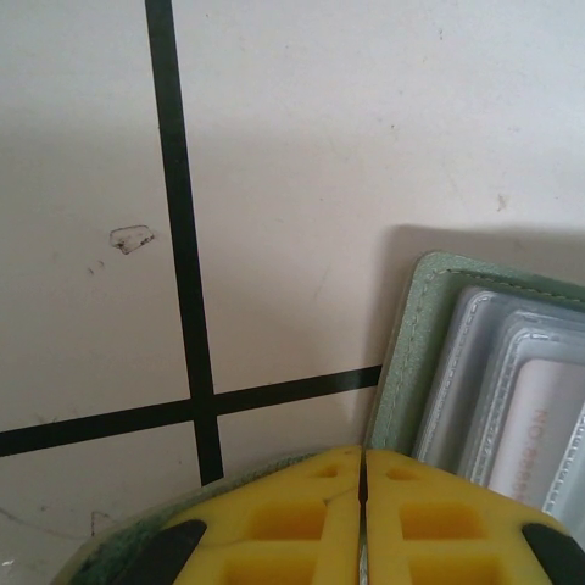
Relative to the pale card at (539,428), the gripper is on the left.
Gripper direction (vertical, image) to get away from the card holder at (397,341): down.
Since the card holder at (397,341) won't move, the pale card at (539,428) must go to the left in the image to meet it.
